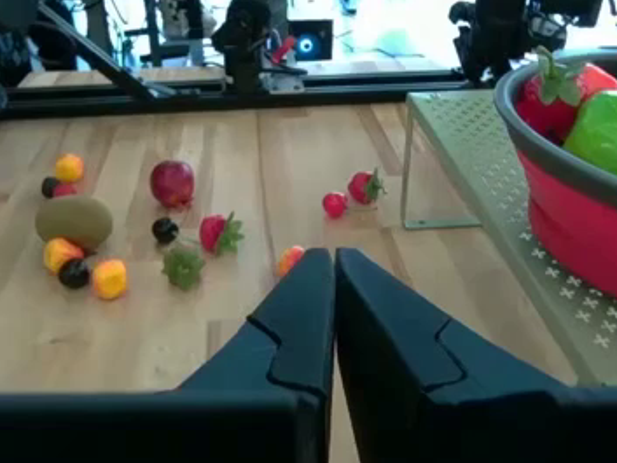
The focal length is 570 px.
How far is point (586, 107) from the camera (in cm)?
29.4
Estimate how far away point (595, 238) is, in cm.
25.0
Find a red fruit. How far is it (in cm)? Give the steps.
Position in the image: (172, 177)
Opposite edges: (172, 161), (172, 207)
Size in pixels = 207 − 161 = 46 px
True size ≈ 4.7 cm
Distance from the camera = focal length × true size / size in pixels = 570 × 4.7 / 46 = 58.2 cm
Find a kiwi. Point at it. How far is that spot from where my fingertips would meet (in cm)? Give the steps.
Where the fingertips would meet: at (346, 281), depth ≈ 10.9 cm
Kiwi: at (74, 217), depth ≈ 51.4 cm
Ahead = object depth − fingertip depth = 51.4 − 10.9 = 40.5 cm
Right of the fingertips ≈ -20.7 cm
Down from the fingertips ≈ 1.1 cm
Distance = √(ahead² + right² + down²) = √(40.5² + (-20.7)² + 1.1²) = 45.5 cm
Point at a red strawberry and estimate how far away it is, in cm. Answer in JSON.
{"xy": [366, 186], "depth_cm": 59.1}
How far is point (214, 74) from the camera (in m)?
0.886
